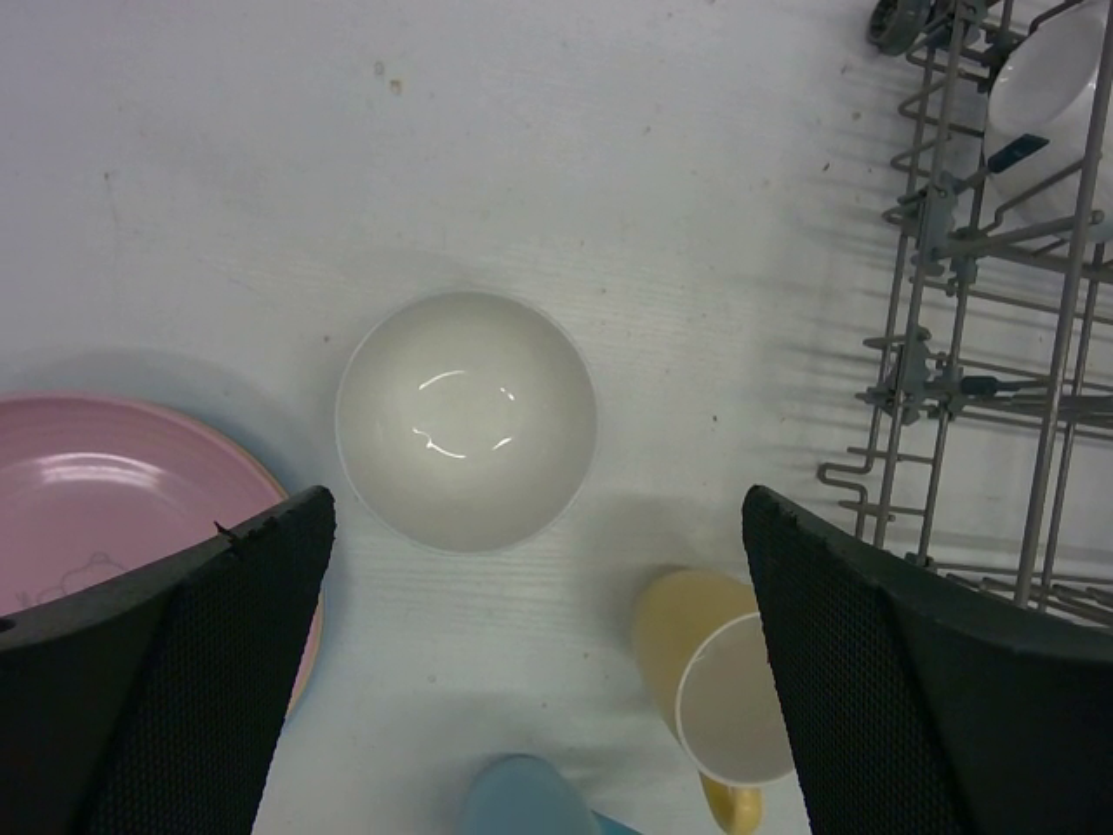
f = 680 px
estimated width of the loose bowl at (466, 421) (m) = 0.119
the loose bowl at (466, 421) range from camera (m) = 0.357
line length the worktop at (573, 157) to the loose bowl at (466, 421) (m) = 0.151
